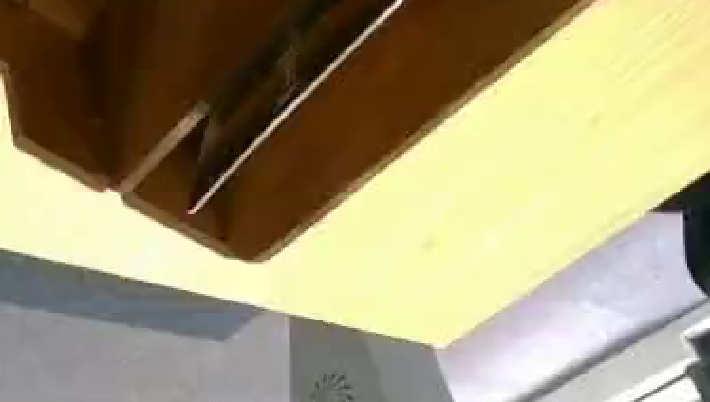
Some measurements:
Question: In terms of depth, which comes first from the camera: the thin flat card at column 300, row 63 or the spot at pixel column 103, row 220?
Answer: the thin flat card at column 300, row 63

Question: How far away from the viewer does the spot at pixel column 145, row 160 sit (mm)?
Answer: about 179 mm

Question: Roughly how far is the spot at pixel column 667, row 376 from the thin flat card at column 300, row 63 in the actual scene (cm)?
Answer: about 323.6 cm

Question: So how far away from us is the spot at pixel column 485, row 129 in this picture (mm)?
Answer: about 413 mm

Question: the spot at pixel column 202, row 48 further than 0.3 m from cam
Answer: no

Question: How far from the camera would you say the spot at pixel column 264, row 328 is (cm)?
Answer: about 236.1 cm

